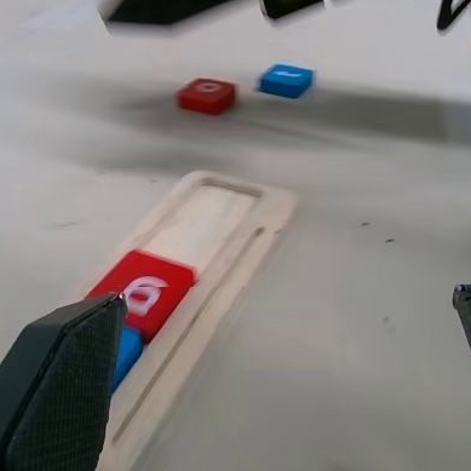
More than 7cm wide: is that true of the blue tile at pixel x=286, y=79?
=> Nope.
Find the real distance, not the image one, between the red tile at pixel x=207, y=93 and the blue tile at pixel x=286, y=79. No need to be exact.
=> 5cm or so.
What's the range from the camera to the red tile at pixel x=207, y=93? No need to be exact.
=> Looks like 31cm.
